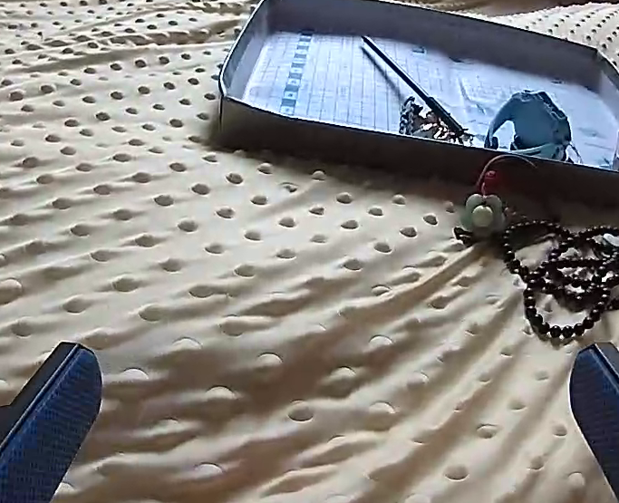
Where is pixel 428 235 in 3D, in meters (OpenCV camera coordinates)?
(0.060, -0.008, 0.279)

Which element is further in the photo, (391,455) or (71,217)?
(71,217)

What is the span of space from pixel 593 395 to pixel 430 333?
0.453ft

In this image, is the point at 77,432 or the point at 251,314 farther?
the point at 251,314

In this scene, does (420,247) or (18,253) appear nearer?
(18,253)

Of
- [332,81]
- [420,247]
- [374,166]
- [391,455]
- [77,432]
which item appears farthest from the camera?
[332,81]

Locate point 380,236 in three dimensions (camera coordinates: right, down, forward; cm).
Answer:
(3.4, -0.7, 27.0)

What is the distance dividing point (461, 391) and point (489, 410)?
14 mm

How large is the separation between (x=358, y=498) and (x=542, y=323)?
0.424ft

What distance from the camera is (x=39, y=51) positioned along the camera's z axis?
0.373 m

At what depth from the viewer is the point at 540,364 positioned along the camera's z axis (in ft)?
0.743

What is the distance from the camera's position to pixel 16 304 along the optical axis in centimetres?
19.5

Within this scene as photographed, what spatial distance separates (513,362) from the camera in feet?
0.749

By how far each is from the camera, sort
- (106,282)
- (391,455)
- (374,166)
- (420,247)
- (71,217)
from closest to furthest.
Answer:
(391,455), (106,282), (71,217), (420,247), (374,166)

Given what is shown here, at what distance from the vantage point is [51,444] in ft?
0.292

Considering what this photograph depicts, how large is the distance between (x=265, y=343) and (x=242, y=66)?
0.844ft

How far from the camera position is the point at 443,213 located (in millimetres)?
301

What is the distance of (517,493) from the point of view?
175mm

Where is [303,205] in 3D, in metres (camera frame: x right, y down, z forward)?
(-0.003, -0.024, 0.284)

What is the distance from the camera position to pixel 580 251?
0.979 ft

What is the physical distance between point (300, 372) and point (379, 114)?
24.3cm

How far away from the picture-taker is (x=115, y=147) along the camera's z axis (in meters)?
0.291

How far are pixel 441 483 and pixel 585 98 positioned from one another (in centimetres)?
43.3
